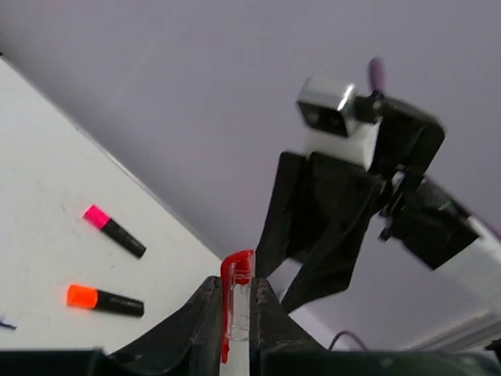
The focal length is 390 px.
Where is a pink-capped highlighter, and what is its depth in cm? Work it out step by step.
Location: (96, 216)
Opposite edges: (88, 210), (143, 253)
Size in the image = √((143 - 88)² + (253 - 210)²) = 70 px
Actual size ≈ 10.3 cm
Distance from the camera = focal length · actual size / size in the image = 390 · 10.3 / 70 = 57.4 cm
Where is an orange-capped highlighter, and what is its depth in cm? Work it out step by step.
Location: (81, 296)
Opposite edges: (67, 294), (143, 306)
Size in the image = √((143 - 67)² + (306 - 294)²) = 77 px
Actual size ≈ 10.2 cm
Distance from the camera = focal length · actual size / size in the image = 390 · 10.2 / 77 = 51.7 cm
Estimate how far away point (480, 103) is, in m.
0.59
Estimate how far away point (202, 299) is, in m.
0.12
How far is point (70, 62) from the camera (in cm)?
67.9
